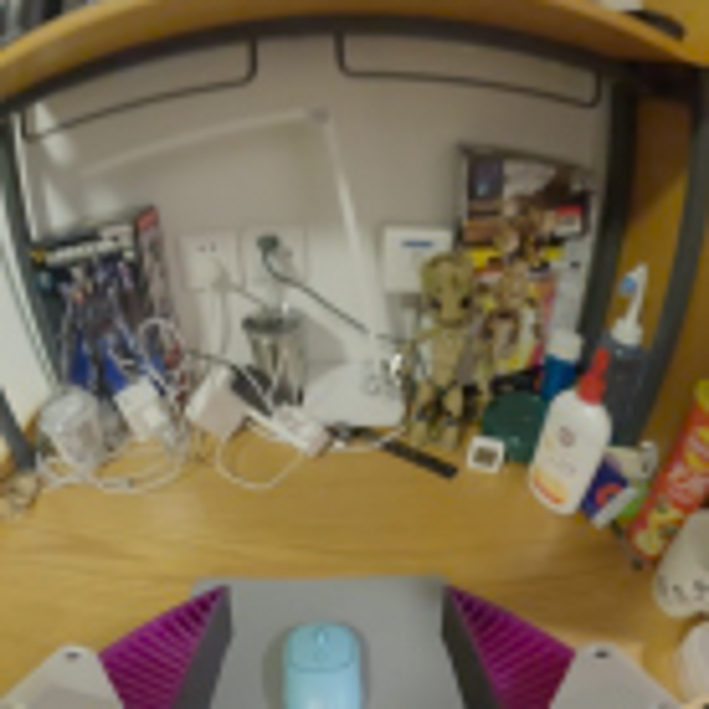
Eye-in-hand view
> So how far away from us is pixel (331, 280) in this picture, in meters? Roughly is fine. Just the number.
0.65
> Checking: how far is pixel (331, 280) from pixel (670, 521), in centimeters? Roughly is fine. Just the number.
55
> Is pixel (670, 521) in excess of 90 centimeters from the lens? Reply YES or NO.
NO
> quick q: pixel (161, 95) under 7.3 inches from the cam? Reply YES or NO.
NO
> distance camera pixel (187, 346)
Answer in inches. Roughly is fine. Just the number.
27
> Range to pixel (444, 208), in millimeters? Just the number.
606
